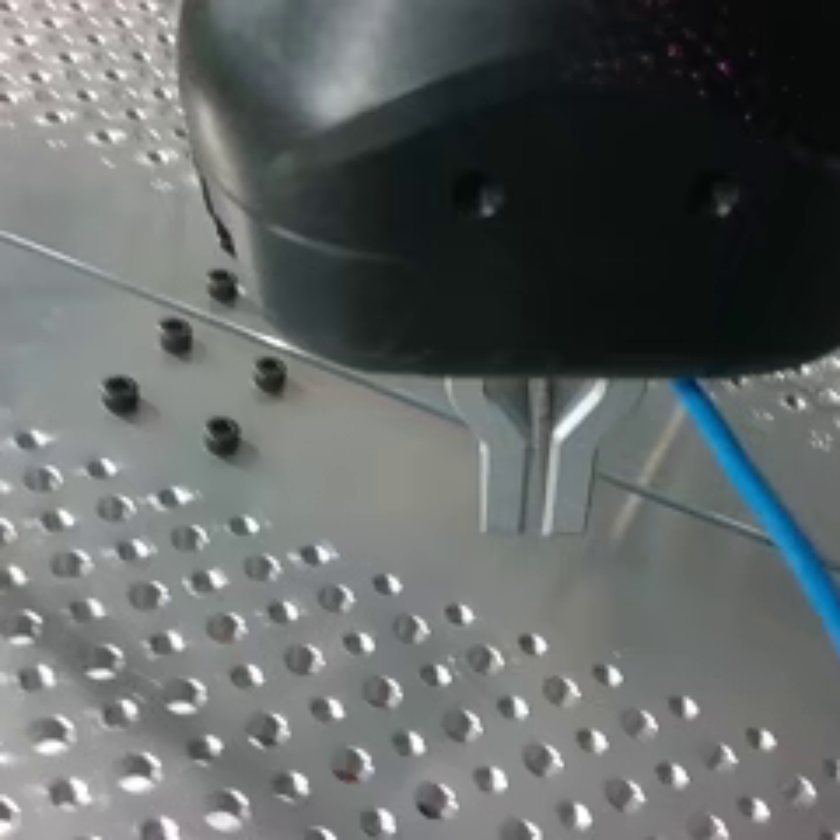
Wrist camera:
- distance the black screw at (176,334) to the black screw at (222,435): 42 mm
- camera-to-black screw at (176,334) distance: 312 mm
